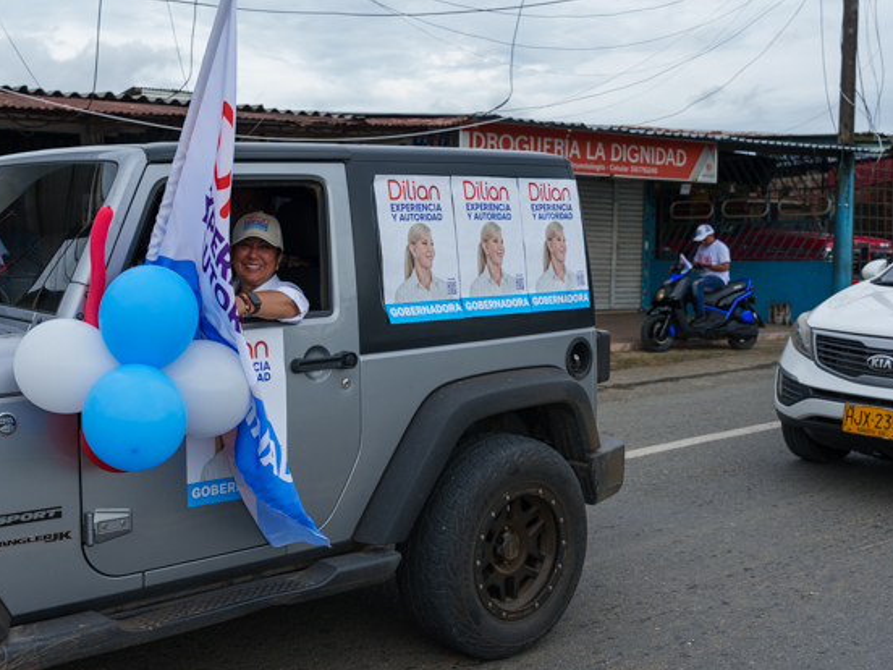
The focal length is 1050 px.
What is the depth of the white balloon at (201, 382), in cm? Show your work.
Endpoints: (192, 340), (226, 432)
True span ≈ 27.4 cm
Span in pixels = sqrt((226 - 192)^2 + (432 - 340)^2) = 98 px
Depth = focal length * true span / span in pixels = 1050 * 27.4 / 98 = 293.6 cm
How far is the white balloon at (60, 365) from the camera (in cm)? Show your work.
Endpoints: (95, 327), (32, 403)
True span ≈ 25.5 cm
Span in pixels = sqrt((95 - 32)^2 + (403 - 327)^2) = 99 px
Depth = focal length * true span / span in pixels = 1050 * 25.5 / 99 = 270.5 cm
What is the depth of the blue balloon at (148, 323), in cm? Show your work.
Endpoints: (148, 264), (148, 365)
True span ≈ 26.5 cm
Span in pixels = 365 - 264 = 101 px
Depth = focal length * true span / span in pixels = 1050 * 26.5 / 101 = 275.5 cm
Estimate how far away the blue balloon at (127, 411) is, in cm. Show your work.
Endpoints: (133, 364), (133, 471)
True span ≈ 27.6 cm
Span in pixels = 471 - 364 = 107 px
Depth = focal length * true span / span in pixels = 1050 * 27.6 / 107 = 270.8 cm
